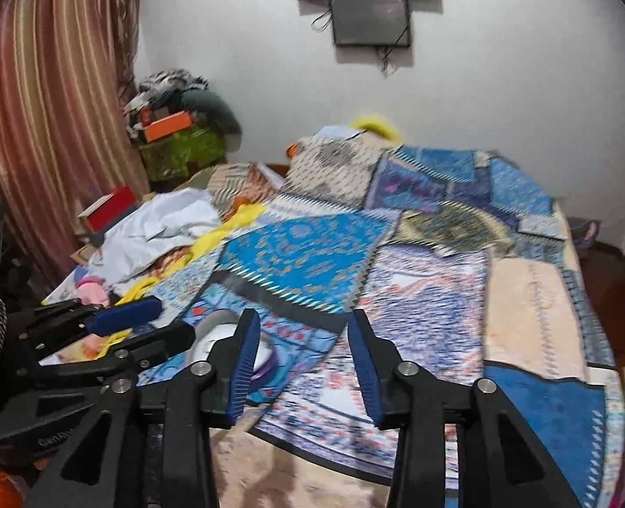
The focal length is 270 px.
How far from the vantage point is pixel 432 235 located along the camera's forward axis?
449 mm

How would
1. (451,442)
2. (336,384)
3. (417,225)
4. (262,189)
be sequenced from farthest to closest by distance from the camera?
(262,189) → (417,225) → (336,384) → (451,442)

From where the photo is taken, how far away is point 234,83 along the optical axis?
1441 millimetres

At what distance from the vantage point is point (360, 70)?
3.885ft

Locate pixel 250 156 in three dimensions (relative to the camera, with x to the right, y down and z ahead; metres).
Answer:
(-0.424, -0.676, 1.768)

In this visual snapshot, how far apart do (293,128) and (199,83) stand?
2.301 feet

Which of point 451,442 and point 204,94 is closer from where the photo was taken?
point 451,442

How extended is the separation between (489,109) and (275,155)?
1.35 m

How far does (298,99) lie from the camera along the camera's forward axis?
140.4 cm

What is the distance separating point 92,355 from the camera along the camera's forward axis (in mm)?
446

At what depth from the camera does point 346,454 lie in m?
0.15

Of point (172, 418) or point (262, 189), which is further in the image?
point (262, 189)

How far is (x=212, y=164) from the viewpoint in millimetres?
1646

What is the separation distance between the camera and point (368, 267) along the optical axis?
36.7cm

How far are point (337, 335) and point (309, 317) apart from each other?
1.74 inches

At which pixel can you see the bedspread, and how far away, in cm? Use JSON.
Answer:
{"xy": [440, 303], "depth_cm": 26.2}

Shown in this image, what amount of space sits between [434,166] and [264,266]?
602 millimetres

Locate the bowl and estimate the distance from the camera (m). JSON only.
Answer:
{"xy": [223, 324], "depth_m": 0.296}

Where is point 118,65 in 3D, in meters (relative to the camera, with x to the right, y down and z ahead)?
(-1.395, -1.385, 1.224)
